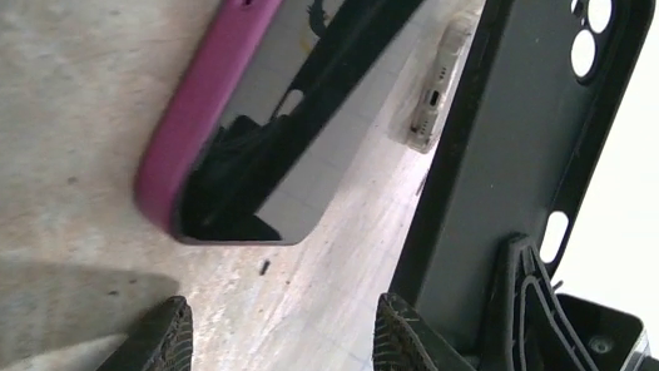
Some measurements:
The black phone case @ (528, 124) lies ahead of the gripper tips, along the gripper axis, by 7.4 cm.
Lining up the fingers on the magenta phone @ (236, 149) means moving them 0.8 cm left and 3.9 cm up.
The camera's distance to the magenta phone @ (236, 149) comes out to 7.6 cm.
The sideways correction needed to align the end effector with the black phone case @ (528, 124) is 7.9 cm right.
